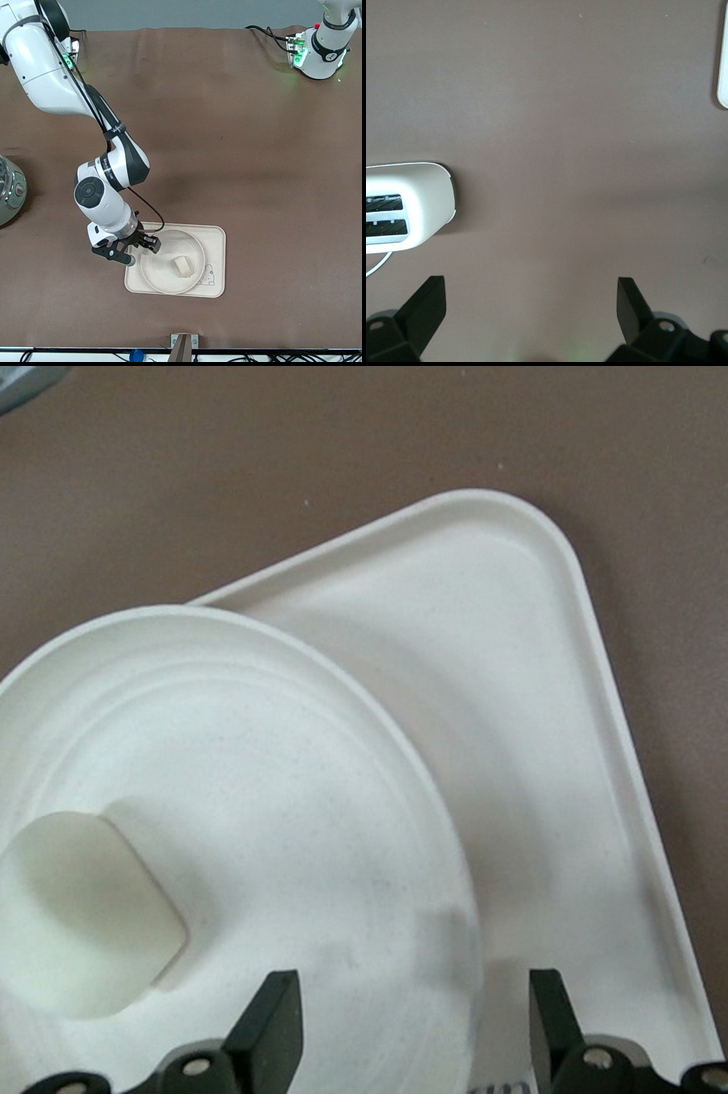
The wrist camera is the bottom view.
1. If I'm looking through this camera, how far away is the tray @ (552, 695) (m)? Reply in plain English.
The tray @ (552, 695) has a depth from the camera of 0.178 m.
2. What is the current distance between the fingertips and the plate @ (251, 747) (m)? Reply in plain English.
The plate @ (251, 747) lies roughly 0.091 m from the fingertips.
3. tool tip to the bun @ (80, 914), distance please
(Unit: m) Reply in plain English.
The distance from the fingertips to the bun @ (80, 914) is 0.098 m.
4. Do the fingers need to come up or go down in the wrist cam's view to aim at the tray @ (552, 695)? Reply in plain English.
In the camera picture, the vertical way to aim at the tray @ (552, 695) is up.
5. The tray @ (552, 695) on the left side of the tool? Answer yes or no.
No.
